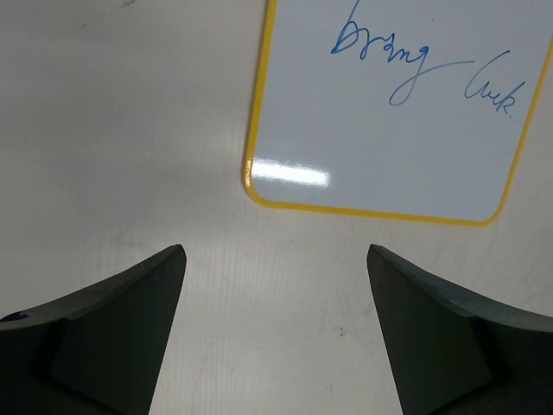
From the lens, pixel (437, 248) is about 13.0 inches away.
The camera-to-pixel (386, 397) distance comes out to 14.5 inches.
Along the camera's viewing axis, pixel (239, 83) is 9.3 inches out.
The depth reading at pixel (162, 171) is 9.3 inches.
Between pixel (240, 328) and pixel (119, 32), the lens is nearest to pixel (119, 32).
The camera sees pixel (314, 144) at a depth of 10.3 inches.
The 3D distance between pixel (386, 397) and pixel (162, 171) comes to 13.4 inches.
